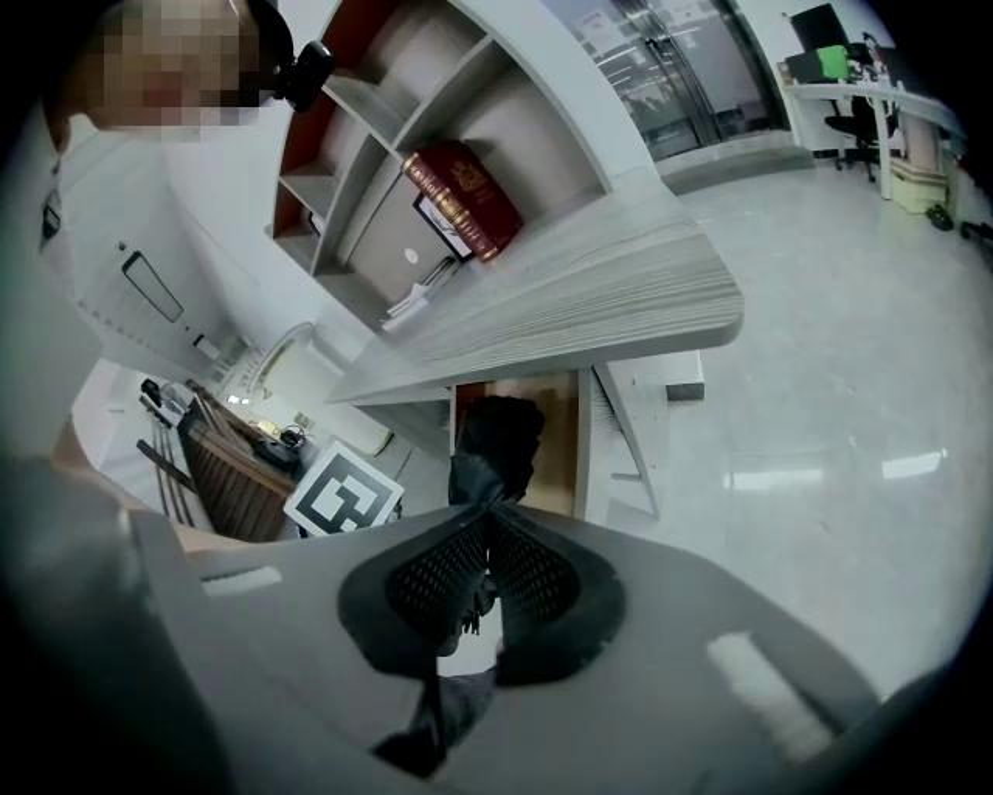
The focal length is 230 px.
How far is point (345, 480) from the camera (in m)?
0.16
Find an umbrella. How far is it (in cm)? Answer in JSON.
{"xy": [500, 443], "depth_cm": 22.9}
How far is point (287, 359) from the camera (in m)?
0.93
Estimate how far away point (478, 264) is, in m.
0.44
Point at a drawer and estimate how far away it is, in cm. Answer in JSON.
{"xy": [556, 443], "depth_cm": 24.5}
